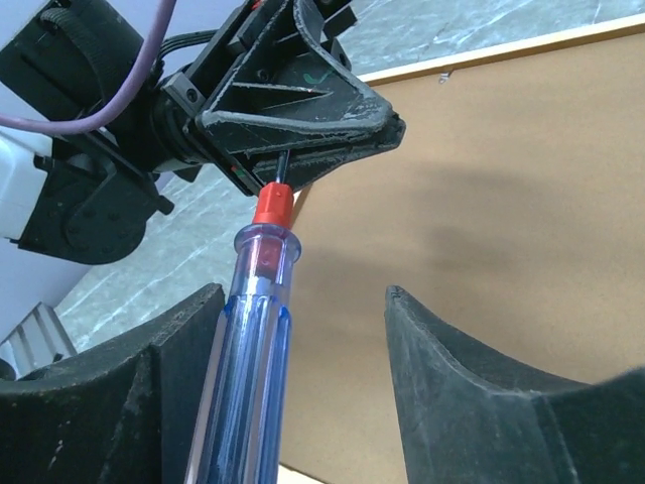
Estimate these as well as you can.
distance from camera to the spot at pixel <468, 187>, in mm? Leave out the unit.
360

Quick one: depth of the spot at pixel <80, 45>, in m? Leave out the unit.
0.22

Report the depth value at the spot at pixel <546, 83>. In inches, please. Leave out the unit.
15

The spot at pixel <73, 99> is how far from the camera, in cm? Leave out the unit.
24

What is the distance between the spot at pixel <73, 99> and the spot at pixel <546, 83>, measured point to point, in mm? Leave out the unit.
376

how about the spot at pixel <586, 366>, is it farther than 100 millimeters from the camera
yes

